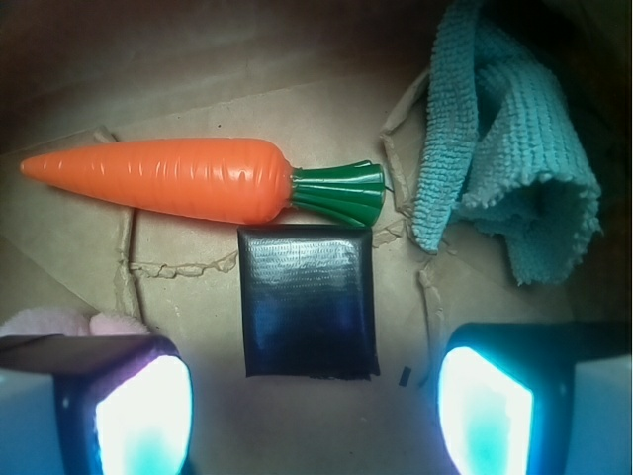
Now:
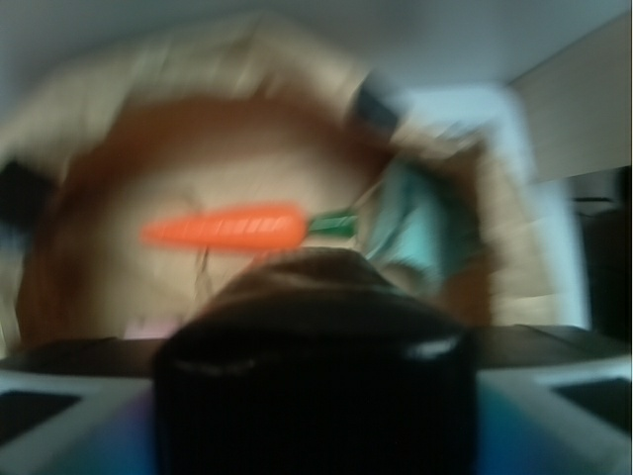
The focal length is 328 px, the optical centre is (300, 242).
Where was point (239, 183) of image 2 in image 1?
[188, 115]
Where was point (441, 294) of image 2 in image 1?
[561, 285]
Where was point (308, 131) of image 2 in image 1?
[293, 18]
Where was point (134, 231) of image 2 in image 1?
[29, 201]
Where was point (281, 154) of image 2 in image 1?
[253, 63]
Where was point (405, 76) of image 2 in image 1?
out of view
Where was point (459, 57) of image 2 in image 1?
out of view
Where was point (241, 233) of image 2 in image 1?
[177, 181]
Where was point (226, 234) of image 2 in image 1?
[152, 185]
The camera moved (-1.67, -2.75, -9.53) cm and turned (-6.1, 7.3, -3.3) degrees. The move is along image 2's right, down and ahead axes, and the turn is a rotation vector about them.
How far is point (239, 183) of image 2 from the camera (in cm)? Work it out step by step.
Same point in image 1: (188, 115)
Lens distortion: small
Corrected for the turn = (188, 115) rotated by (6.1, -7.3, 3.3) degrees = (141, 56)
Disparity in y = 56 − 183 = -127 px
Pixels from centre = 56 − 242 = -186 px
Depth = (focal length × move down − pixels from centre × move ahead) ÷ disparity = (328 × (-2.75) − (-186) × (-9.53)) ÷ (-127) = (-902 − 1772.58) ÷ (-127) = -2674.58 ÷ (-127) = 21.1 cm
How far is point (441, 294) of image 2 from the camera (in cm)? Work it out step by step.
Same point in image 1: (561, 285)
Lens distortion: too large to triangulate
Estimated depth ≈ 22.1 cm
